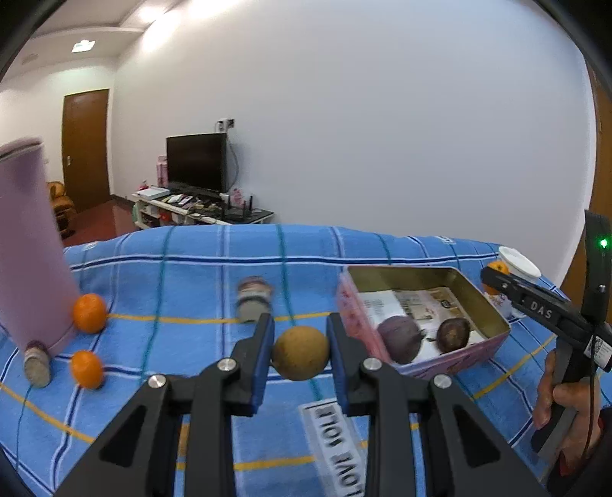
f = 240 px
Looking at this photo, is point (453, 274) or point (329, 63) farther from where the picture was taken? -> I think point (329, 63).
Point (377, 210) closer than point (172, 170)? -> yep
which one closer to camera, point (353, 298) or point (392, 75)? -> Point (353, 298), it seems.
camera to point (176, 200) distance pls
Measure in inches. -> Approximately 65.6 inches.
